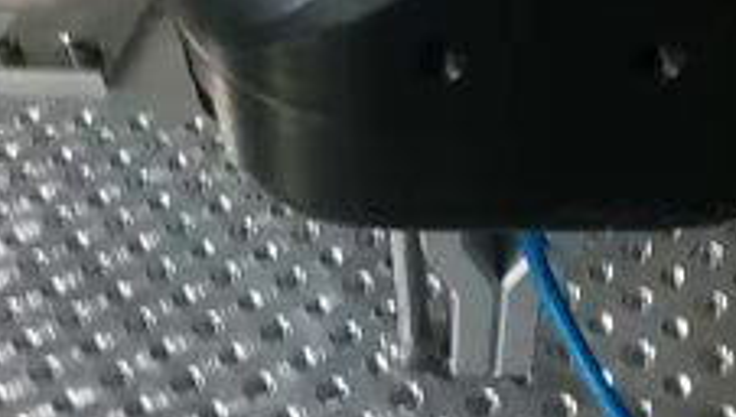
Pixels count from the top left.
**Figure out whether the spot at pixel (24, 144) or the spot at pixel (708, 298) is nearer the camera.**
the spot at pixel (708, 298)

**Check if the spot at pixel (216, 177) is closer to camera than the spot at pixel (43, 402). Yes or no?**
no

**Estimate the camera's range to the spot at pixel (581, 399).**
251 mm

